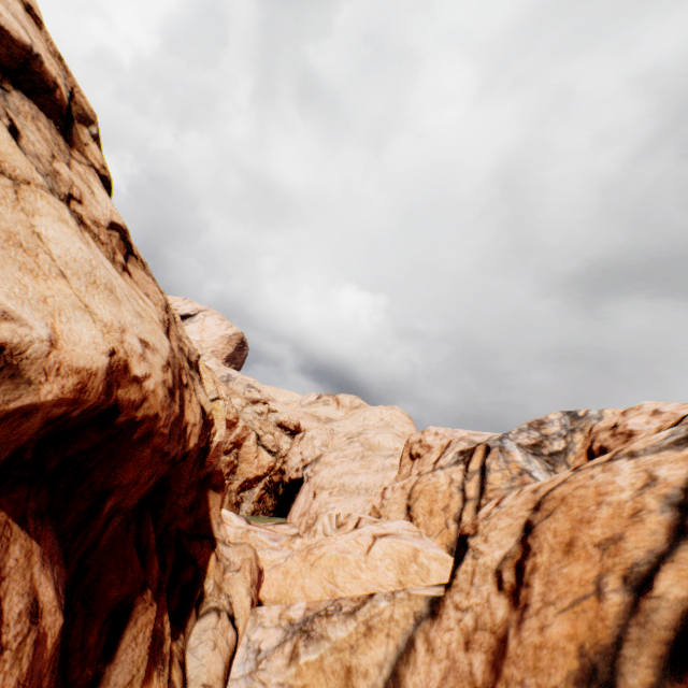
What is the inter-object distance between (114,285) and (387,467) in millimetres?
25915

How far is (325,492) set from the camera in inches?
995

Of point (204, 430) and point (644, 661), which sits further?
point (204, 430)

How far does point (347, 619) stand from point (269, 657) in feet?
8.10

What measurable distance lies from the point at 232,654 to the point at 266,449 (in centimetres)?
2553

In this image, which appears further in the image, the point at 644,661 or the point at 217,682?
the point at 217,682

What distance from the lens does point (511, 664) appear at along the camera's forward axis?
6266 mm

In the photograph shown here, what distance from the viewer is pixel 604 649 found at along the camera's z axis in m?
4.82

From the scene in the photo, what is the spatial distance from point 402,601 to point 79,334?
10730 mm

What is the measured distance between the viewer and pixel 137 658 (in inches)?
245

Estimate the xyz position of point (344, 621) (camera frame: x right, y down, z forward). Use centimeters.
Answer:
(2, 813, 1007)

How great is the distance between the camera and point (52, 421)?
4.22 metres

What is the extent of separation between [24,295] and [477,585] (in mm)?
11021

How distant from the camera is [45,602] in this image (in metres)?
3.91

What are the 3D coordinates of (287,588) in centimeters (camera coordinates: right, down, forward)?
(-256, 1109, 1560)

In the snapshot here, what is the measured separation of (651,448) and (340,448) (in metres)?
25.8

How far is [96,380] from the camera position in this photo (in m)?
4.69

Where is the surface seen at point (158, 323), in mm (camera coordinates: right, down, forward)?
(-4405, -498, 8172)

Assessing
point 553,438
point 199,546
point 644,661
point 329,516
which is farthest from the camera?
point 329,516

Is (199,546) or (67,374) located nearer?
(67,374)

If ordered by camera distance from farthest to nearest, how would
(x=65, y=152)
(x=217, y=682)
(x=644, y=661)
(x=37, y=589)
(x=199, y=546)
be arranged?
1. (x=199, y=546)
2. (x=217, y=682)
3. (x=65, y=152)
4. (x=644, y=661)
5. (x=37, y=589)

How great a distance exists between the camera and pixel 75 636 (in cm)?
531

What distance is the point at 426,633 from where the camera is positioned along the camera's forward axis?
9.20 meters
